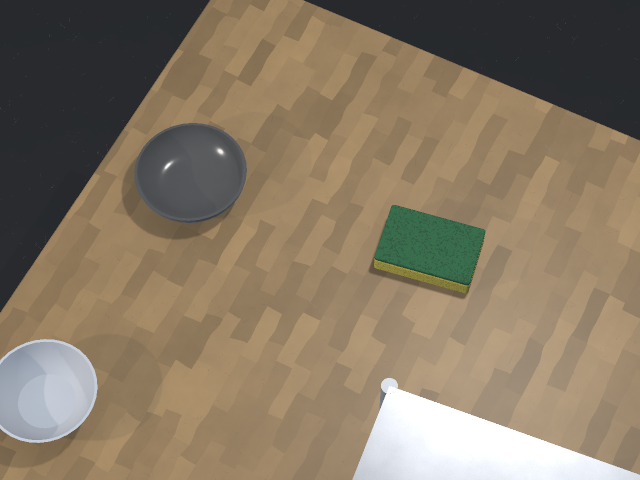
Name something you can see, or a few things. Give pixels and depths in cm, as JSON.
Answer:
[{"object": "bowl", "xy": [45, 390], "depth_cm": 168.5}]

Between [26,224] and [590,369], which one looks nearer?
[590,369]

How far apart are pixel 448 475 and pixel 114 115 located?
5.645 feet

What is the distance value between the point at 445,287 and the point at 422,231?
0.225 ft

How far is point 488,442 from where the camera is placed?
4.294 ft

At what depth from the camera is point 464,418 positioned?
1.319 m

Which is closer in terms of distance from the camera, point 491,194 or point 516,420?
point 516,420

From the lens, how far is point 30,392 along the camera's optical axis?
1.684 meters

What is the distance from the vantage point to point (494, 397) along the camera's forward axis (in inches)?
66.09

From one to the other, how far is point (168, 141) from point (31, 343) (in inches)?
11.73

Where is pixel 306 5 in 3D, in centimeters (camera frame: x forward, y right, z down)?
(192.3, -1.7, -29.3)

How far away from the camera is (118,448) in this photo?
165.7 centimetres

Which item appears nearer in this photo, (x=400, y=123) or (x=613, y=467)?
(x=613, y=467)

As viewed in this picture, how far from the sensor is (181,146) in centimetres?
181.6

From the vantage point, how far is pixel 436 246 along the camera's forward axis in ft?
5.688

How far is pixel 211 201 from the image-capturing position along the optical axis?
70.51 inches

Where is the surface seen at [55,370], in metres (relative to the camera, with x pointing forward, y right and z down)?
(1.692, -0.291, 0.144)

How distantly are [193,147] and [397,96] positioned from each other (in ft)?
0.837
